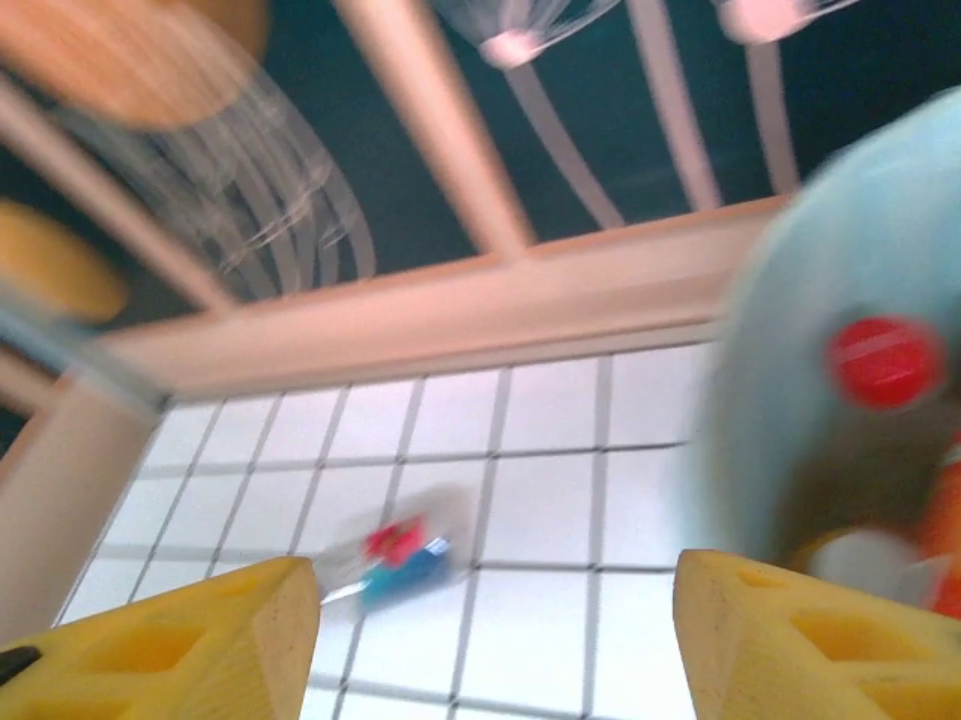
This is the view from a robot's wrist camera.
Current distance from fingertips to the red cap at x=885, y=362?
18 centimetres

